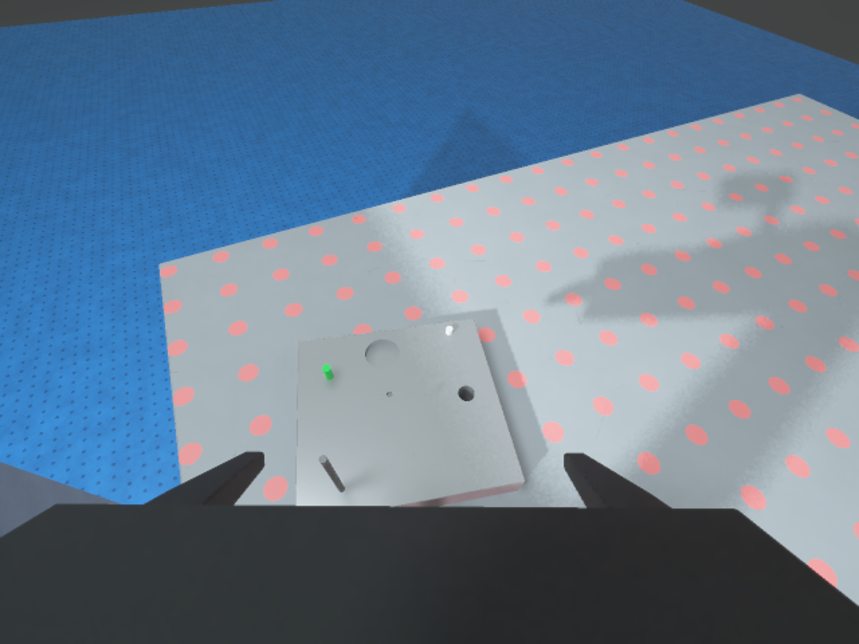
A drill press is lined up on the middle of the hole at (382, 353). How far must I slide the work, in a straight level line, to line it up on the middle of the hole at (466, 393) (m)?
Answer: About 0.080 metres.
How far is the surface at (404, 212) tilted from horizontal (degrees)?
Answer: About 0°.
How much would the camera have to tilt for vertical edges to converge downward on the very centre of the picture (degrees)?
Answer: About 37°.
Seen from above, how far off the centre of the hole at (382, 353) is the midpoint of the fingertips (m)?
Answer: About 0.138 metres.
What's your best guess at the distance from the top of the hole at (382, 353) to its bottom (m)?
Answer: About 0.006 metres.
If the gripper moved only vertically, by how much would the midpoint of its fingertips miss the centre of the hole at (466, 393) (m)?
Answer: About 0.105 metres.
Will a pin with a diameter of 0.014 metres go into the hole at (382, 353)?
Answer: Yes.
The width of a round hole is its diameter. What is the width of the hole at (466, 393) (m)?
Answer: About 0.014 metres.
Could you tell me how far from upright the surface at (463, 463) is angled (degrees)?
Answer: About 90°.
